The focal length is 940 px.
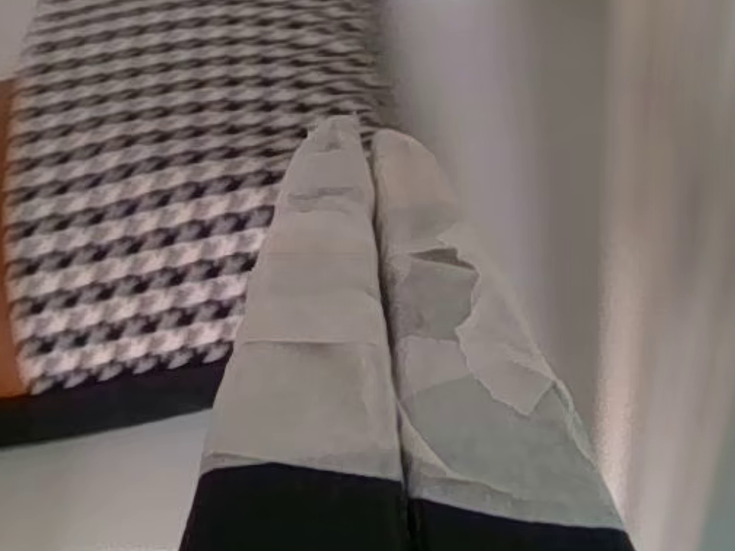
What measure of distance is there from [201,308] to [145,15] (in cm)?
23.3

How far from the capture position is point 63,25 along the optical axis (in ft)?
1.986

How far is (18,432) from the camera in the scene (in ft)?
1.632

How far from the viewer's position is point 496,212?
62.8 centimetres

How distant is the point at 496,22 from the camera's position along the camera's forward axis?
0.745 m

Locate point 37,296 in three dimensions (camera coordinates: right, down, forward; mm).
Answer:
(-177, 11, 489)

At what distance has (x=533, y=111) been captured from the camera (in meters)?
0.689

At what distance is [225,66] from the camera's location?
56.2cm

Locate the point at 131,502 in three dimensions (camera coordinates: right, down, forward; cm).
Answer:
(-13.5, 12.9, 53.4)

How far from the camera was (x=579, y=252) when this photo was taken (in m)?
0.598

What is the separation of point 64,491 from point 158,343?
0.127 metres

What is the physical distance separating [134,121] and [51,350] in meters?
0.139

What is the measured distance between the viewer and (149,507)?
0.530 m

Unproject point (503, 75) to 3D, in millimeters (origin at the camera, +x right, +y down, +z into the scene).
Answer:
(103, -154, 721)

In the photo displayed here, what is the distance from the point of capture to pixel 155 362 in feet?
1.595
